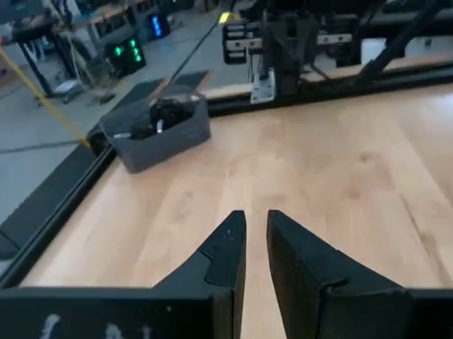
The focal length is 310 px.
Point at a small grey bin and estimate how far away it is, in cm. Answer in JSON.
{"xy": [141, 153], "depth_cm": 55.4}
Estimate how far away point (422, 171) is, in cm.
40.6
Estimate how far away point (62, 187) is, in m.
2.312
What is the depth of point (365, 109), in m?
0.574
